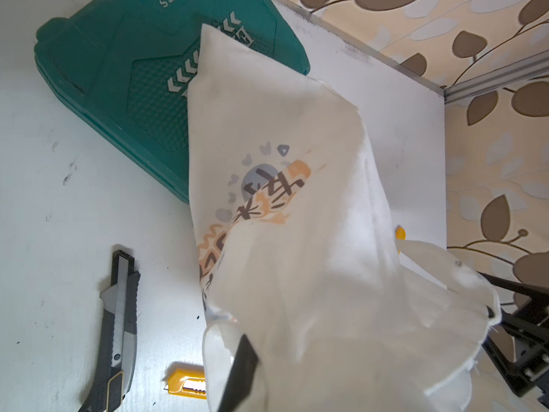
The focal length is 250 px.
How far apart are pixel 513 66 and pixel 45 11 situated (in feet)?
2.867

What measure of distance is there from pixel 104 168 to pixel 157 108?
0.082 metres

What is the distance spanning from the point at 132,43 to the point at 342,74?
1.157 ft

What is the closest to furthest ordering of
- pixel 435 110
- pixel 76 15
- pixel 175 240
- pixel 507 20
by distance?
pixel 76 15 < pixel 175 240 < pixel 507 20 < pixel 435 110

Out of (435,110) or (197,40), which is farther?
(435,110)

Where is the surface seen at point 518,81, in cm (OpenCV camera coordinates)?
(58.3, -28.0, 62.4)

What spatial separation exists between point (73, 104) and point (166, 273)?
174 mm

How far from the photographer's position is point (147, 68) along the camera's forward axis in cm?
21.9

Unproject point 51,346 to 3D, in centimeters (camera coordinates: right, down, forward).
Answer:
(-20.3, 12.0, 21.4)

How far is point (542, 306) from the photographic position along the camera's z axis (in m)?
0.325

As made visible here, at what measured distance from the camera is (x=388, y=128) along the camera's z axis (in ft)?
1.732

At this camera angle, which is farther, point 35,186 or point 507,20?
point 507,20

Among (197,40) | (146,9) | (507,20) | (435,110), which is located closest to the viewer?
(146,9)

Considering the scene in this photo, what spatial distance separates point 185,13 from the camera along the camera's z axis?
23.9cm

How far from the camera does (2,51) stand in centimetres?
20.1

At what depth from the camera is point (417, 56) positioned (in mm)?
564

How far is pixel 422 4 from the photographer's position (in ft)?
1.402

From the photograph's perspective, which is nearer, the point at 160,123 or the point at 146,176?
the point at 160,123

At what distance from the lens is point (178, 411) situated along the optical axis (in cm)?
27.6

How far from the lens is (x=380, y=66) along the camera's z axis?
51.9cm

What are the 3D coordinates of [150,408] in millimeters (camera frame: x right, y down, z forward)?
(-135, 204, 259)

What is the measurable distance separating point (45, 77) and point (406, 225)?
0.608 m

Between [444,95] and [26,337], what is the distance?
3.131 ft
